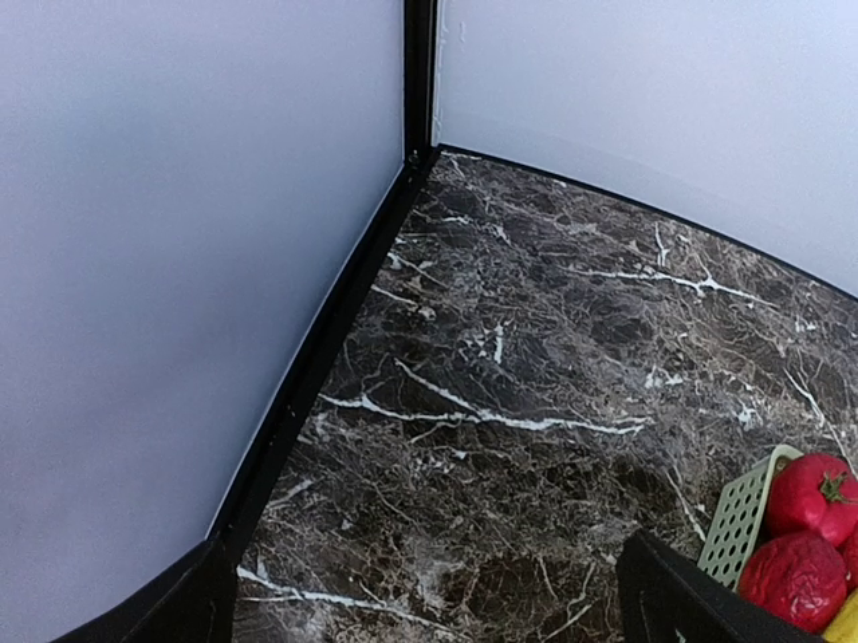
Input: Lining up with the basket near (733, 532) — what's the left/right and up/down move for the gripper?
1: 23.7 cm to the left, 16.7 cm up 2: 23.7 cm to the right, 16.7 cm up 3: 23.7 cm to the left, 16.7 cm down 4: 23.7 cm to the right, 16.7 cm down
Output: 4
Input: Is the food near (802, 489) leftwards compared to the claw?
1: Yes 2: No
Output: 2
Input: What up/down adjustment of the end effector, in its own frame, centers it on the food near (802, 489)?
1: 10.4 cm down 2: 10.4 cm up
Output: 1
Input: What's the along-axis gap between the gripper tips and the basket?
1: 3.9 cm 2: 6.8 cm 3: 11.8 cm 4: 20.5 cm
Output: 3
